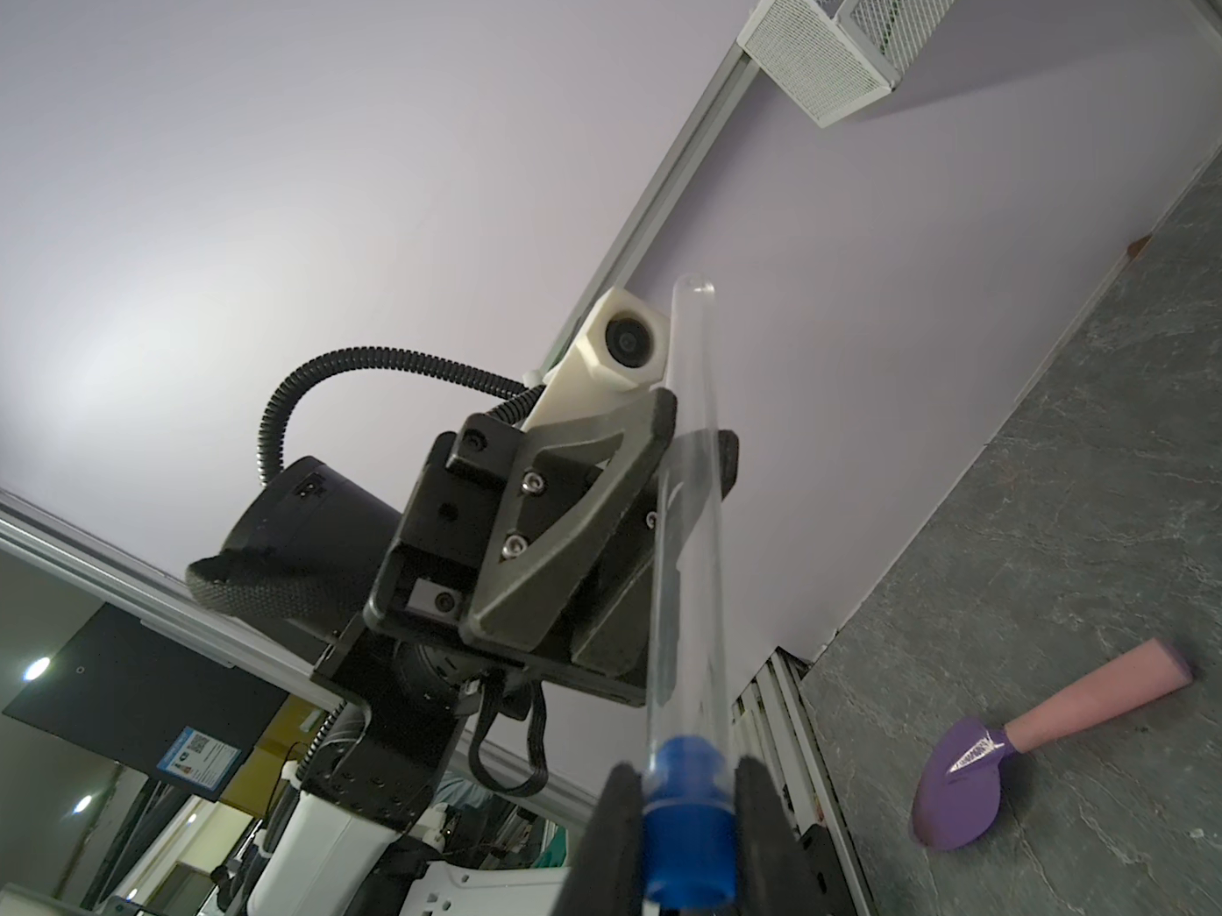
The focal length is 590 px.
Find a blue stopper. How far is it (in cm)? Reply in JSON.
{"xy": [689, 812], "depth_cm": 8.5}
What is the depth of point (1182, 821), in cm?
29.6
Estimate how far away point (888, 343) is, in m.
0.573
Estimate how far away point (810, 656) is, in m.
0.682
